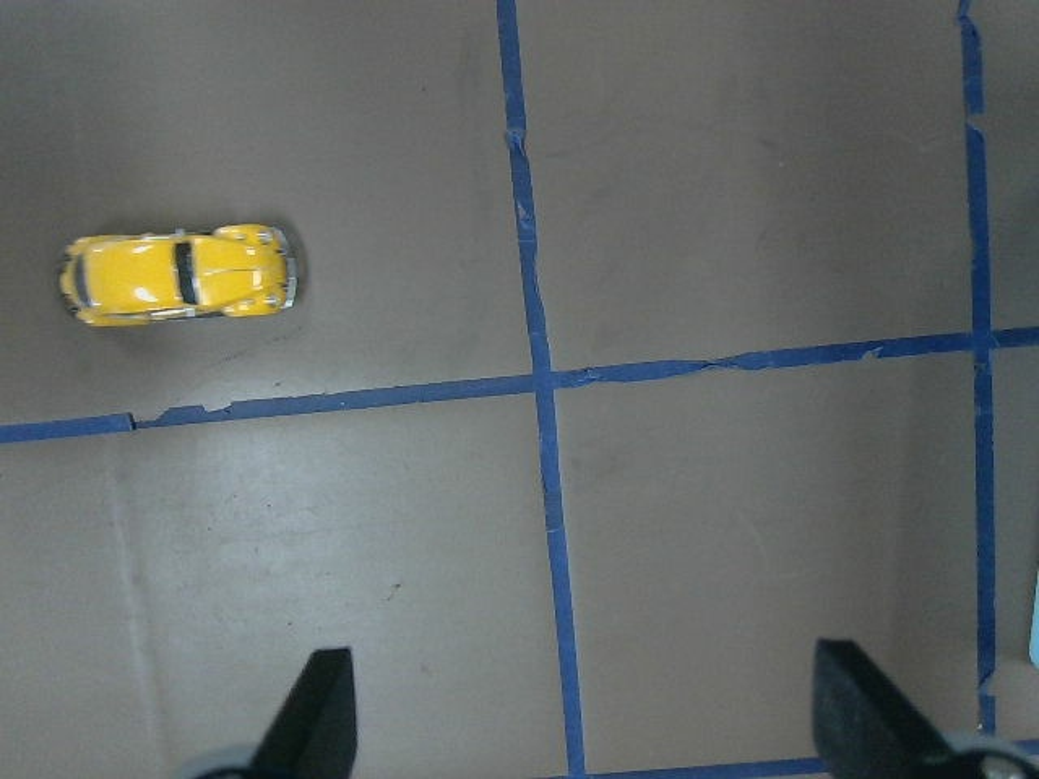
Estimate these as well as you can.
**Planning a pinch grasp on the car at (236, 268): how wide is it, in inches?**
It's about 1.7 inches across.

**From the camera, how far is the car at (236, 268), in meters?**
About 0.386 meters.

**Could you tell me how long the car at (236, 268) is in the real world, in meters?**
Around 0.122 meters, longest side.

